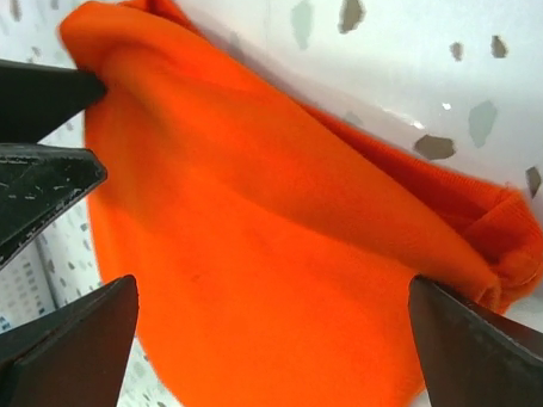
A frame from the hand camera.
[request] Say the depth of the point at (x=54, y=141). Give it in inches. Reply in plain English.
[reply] About 14.7 inches.
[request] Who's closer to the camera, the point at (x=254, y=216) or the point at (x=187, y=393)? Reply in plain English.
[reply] Should be the point at (x=254, y=216).
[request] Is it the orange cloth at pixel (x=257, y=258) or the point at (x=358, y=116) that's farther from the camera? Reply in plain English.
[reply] I think the orange cloth at pixel (x=257, y=258).
